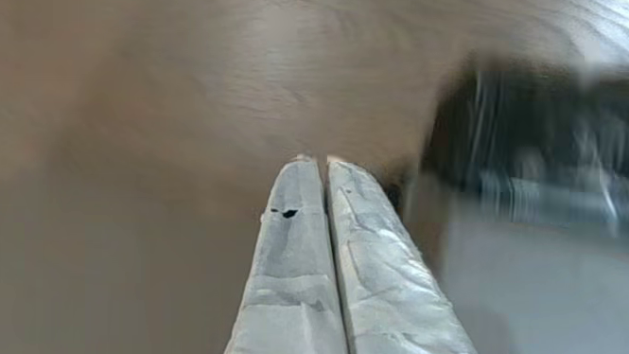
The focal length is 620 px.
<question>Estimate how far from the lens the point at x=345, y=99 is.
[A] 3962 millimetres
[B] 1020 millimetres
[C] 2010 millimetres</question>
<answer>B</answer>
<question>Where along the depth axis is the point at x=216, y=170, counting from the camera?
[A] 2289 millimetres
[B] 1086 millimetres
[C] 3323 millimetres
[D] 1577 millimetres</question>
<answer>B</answer>
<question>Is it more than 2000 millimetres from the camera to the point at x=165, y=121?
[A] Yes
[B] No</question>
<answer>B</answer>
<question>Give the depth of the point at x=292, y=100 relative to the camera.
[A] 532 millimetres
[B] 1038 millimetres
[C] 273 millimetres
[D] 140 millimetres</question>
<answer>B</answer>
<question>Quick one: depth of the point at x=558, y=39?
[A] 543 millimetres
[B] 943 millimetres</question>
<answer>B</answer>
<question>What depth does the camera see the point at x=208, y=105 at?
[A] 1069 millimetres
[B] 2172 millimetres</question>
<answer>A</answer>
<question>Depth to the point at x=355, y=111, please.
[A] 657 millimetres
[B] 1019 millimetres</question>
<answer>B</answer>
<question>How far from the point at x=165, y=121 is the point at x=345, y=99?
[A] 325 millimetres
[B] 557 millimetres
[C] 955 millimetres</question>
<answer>A</answer>
